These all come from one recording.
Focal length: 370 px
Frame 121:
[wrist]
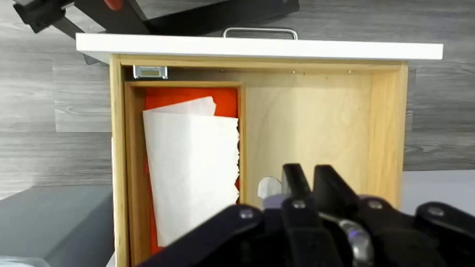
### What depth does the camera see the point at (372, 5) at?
129.8 centimetres from the camera.

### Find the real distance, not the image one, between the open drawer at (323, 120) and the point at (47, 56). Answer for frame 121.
Looks like 98.1 centimetres.

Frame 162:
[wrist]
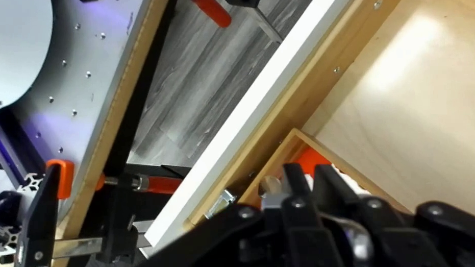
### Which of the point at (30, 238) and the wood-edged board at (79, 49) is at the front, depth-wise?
The point at (30, 238) is in front.

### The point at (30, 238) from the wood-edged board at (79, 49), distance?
18.7 centimetres

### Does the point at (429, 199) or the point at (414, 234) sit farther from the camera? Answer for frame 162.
Probably the point at (429, 199).

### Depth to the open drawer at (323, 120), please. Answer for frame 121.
That's 56.9 centimetres.

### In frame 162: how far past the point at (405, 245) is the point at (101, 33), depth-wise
By about 28.0 centimetres.

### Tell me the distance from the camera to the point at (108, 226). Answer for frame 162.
That's 41.4 centimetres.

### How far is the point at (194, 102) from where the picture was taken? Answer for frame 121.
Somewhere near 52.9 centimetres.

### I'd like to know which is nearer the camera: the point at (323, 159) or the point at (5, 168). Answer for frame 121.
The point at (323, 159) is in front.

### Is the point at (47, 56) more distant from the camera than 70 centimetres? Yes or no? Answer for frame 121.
yes

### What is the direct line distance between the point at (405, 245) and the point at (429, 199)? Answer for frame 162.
About 32.1 centimetres apart.

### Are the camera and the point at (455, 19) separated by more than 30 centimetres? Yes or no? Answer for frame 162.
yes

